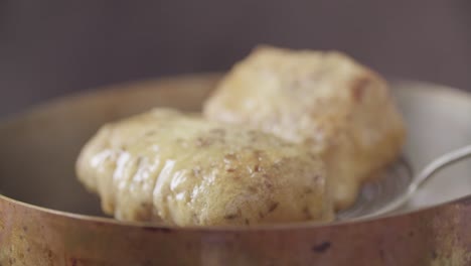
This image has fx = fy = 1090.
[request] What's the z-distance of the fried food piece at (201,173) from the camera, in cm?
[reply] ~40.8 cm
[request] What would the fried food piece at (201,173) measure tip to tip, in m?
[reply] ~0.095 m
